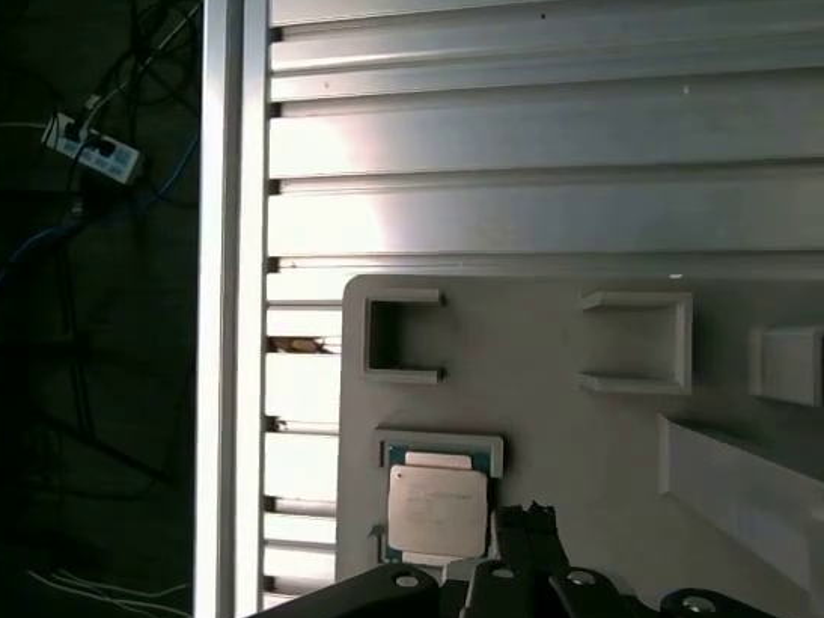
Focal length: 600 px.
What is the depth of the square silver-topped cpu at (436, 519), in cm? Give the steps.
Real size ≈ 3.8 cm
Endpoints: (434, 553), (441, 469)
Size in pixels = √((441 − 434)² + (553 − 469)²) = 84 px
Depth = focal length × real size ÷ size in pixels = 600 × 3.8 ÷ 84 = 27.1 cm
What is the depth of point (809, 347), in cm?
20.6
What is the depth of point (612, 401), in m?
0.250
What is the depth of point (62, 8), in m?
1.291
